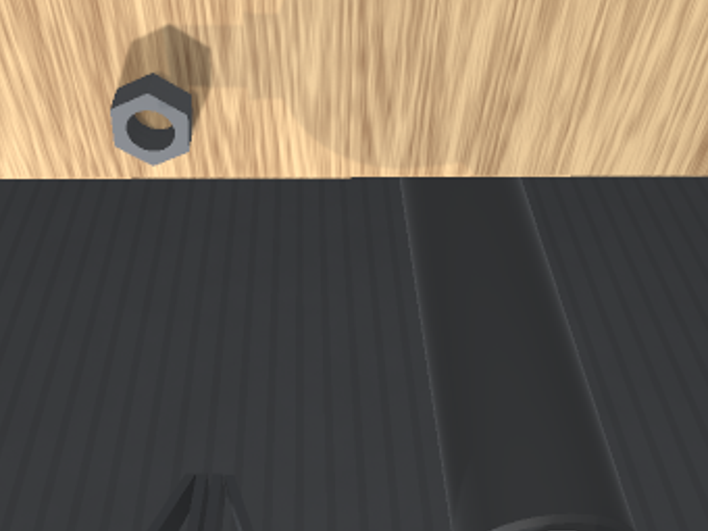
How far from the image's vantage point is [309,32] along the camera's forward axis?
18.9 cm

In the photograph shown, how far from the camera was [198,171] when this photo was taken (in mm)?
216

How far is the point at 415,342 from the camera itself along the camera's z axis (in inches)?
23.51

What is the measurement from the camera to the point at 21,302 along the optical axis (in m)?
0.613

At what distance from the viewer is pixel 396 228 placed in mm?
697
